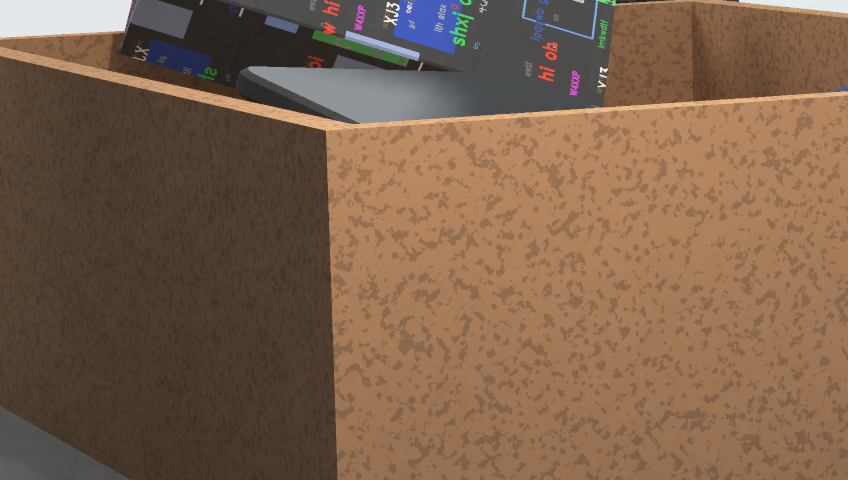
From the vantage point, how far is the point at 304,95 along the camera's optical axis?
3.599 feet

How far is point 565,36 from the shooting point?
4.275 feet

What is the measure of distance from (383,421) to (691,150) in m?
0.109

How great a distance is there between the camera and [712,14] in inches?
53.94

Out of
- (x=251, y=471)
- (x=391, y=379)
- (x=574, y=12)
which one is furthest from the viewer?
(x=574, y=12)

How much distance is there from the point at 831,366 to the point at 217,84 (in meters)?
0.394

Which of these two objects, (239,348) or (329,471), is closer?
(329,471)

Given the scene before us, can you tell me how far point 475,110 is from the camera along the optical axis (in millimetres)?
1148

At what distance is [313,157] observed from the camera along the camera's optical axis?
0.933 meters

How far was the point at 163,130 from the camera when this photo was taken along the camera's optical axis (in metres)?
1.050

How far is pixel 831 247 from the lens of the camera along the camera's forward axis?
38.55 inches

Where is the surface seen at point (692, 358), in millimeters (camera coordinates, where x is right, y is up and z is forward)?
(71, -31, 968)

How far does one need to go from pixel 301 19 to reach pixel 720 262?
33.5 centimetres

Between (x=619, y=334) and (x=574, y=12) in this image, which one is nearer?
(x=619, y=334)

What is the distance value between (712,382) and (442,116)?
0.609 ft

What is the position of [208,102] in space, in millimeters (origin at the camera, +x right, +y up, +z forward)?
(-59, 38, 1013)

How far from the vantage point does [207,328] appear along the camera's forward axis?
1025mm

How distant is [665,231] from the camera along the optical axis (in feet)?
3.152

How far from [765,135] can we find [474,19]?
1.108 ft

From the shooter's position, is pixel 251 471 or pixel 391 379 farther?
pixel 251 471

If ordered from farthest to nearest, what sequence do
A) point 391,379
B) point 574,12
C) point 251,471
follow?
point 574,12 > point 251,471 > point 391,379

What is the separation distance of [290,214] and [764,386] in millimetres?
135

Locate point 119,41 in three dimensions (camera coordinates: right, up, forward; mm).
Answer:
(-108, 70, 1305)
